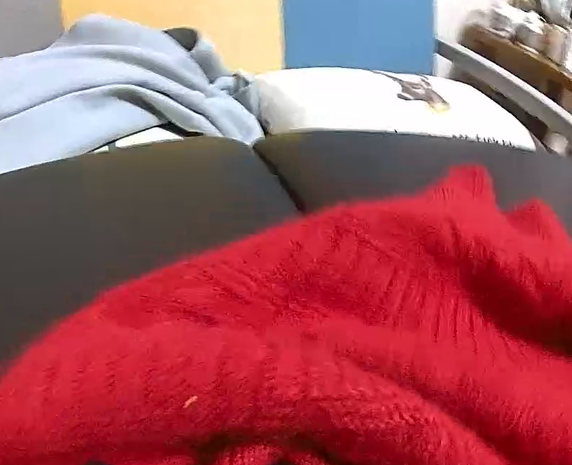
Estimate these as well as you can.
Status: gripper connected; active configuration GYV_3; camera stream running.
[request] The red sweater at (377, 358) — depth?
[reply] 5.1 in.
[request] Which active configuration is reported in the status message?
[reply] The active configuration is reported as GYV_3.
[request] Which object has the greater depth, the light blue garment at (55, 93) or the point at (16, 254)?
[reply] The light blue garment at (55, 93).
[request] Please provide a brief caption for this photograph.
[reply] Red knitted garment on a dark cushioned surface
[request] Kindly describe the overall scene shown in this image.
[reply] A red ribbed knit garment lies in the foreground on a dark, padded surface with a visible seam. Behind it are a light blue garment and a white cushion-like item bearing a printed design, set before grey, yellow and blue panels. Assorted items rest on a brown shelf in the upper right corner.
